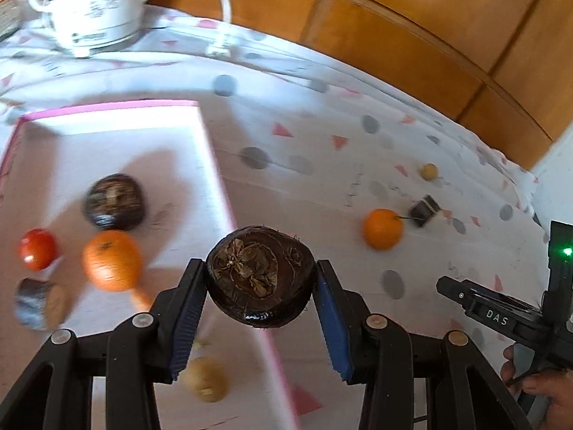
Should the dark brown round fruit at (115, 201) go down or up in the frame in order to reach the wrinkled dark fruit at (259, 270)?
down

Estimate the width of the wrinkled dark fruit at (259, 270): is it below 2 centimeters?
No.

If the dark brown round fruit at (115, 201) were pushed to the wrinkled dark fruit at (259, 270), would it move closer to the viewer or farther from the viewer?
closer

